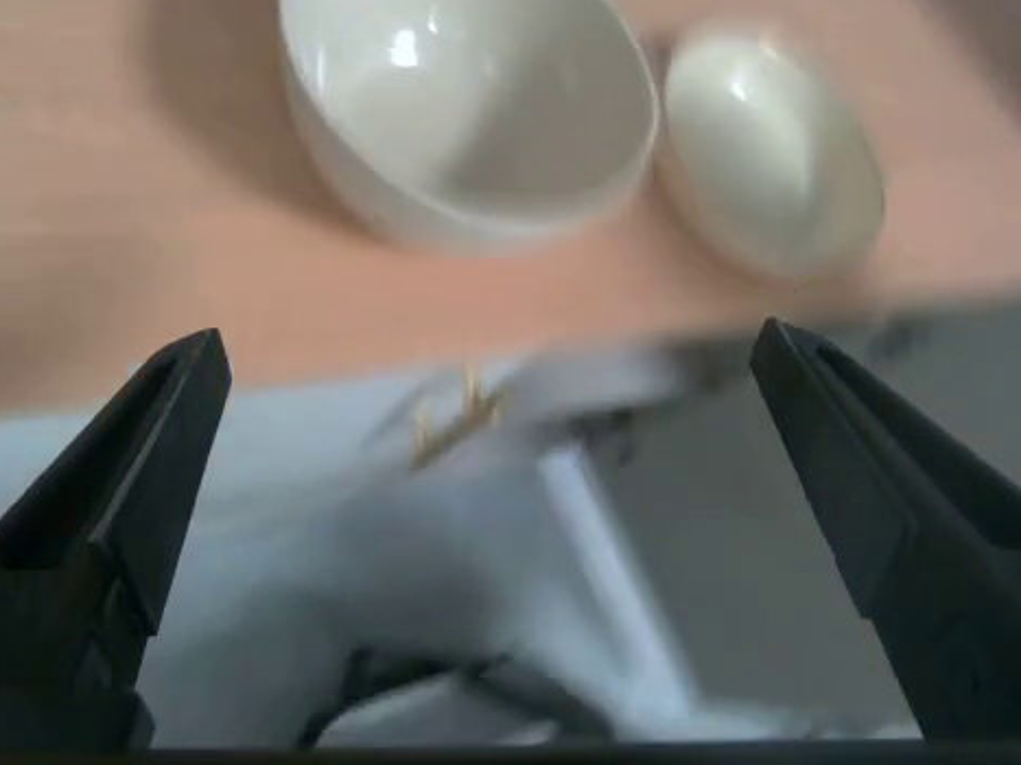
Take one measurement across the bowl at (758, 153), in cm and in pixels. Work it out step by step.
Real size ≈ 14.0 cm
Edges: (669, 64), (861, 256)
Size in pixels = √((861 − 669)² + (256 − 64)²) = 272 px
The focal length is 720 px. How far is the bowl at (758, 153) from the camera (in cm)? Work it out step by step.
Depth = focal length × real size ÷ size in pixels = 720 × 14.0 ÷ 272 = 37.1 cm
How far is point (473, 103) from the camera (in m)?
0.313
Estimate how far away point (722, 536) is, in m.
0.838
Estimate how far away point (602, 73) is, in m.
0.289
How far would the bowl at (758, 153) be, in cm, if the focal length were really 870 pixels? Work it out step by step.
Depth = focal length × real size ÷ size in pixels = 870 × 14.0 ÷ 272 = 44.8 cm
